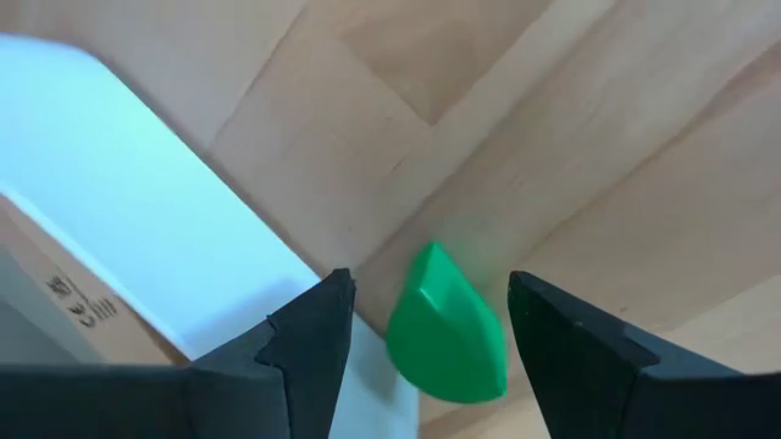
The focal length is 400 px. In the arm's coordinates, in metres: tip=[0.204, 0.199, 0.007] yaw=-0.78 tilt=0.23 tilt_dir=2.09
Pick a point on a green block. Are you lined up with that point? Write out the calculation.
Green block: at (450, 329)
Spot straight below the gripper: (430, 292)
Offset right in the picture ~ 0.006 m
Offset up in the picture ~ -0.008 m
Picture right, in the arm's axes = (cos(yaw), sin(yaw)) = (cos(-0.78), sin(-0.78)) = (0.711, -0.703)
Picture up, in the arm's axes = (-sin(yaw), cos(yaw)) = (0.703, 0.711)
Move = offset right * picture right + offset up * picture up = 0.006 * (0.711, -0.703) + (-0.008) * (0.703, 0.711) = (-0.001, -0.010) m
Goal = tip + move = (0.204, 0.199) + (-0.001, -0.010) = (0.203, 0.189) m
Distance to move = sqrt((-0.001)**2 + (-0.010)**2) = 0.010 m
Lined up (within 0.02 m)? 0.010 < 0.02, so yes
